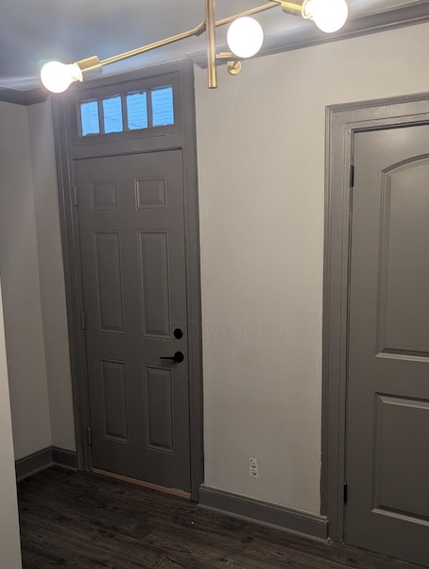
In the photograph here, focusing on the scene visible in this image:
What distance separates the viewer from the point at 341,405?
2722mm

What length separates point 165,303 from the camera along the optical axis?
130 inches

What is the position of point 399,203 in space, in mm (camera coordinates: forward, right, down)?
(2538, 859, -371)

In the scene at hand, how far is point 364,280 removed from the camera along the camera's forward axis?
264 cm

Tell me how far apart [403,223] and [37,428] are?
2.83 m

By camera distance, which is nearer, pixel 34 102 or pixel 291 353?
pixel 291 353

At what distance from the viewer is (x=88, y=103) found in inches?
139

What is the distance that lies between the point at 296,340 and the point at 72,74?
5.52 feet

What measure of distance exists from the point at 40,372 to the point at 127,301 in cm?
95

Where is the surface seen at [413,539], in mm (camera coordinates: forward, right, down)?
(2582, 992, 1269)

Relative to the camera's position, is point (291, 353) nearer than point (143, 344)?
Yes

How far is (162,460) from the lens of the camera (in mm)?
3409

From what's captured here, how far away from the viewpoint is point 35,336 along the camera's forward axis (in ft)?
12.6

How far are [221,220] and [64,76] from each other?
4.67 feet

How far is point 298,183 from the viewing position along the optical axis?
2.76 m

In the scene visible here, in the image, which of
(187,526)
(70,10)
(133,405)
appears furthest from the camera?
(133,405)

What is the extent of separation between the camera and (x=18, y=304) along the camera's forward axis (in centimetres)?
372

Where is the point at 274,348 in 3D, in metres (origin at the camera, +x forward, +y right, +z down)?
(2.90, 0.32, 0.35)

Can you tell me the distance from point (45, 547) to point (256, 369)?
149 centimetres

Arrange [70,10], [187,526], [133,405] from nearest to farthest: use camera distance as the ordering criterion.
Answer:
[70,10] → [187,526] → [133,405]

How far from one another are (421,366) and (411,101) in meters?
1.20

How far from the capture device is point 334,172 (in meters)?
2.67
